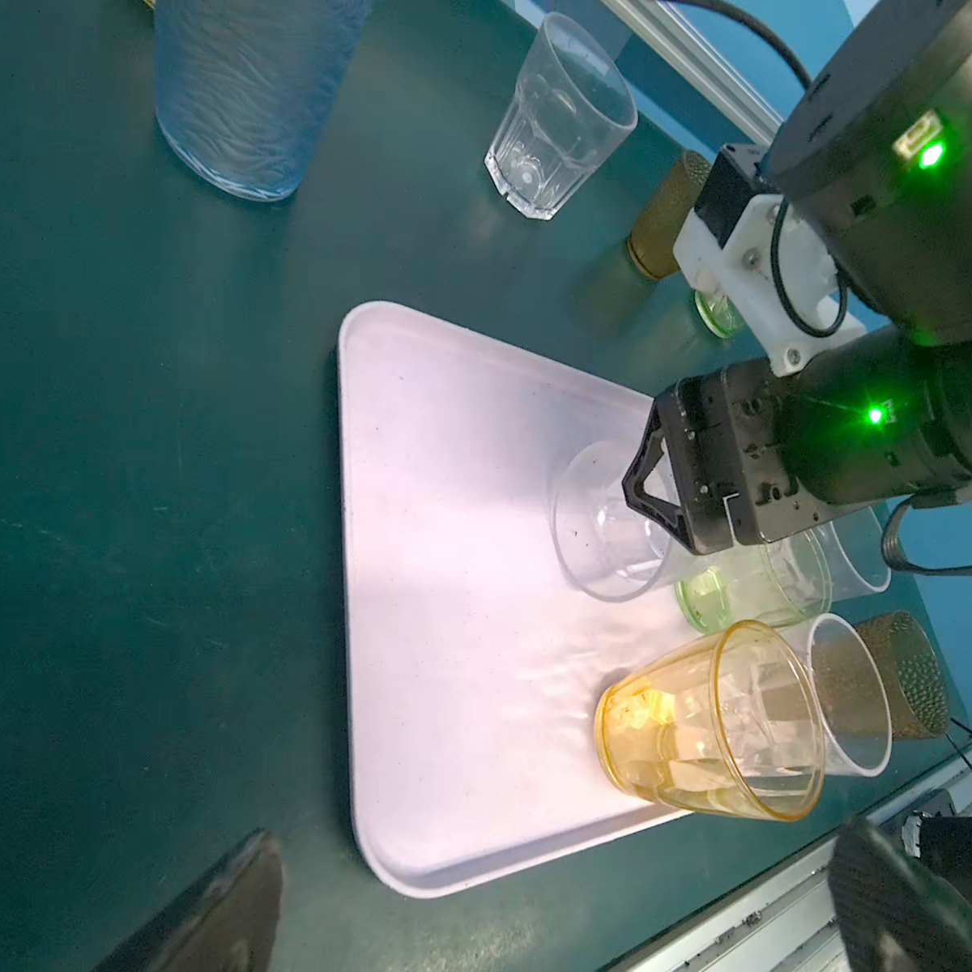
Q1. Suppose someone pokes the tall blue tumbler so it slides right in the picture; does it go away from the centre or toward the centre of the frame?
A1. toward the centre

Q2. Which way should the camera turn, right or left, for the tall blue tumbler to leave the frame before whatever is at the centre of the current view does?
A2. right

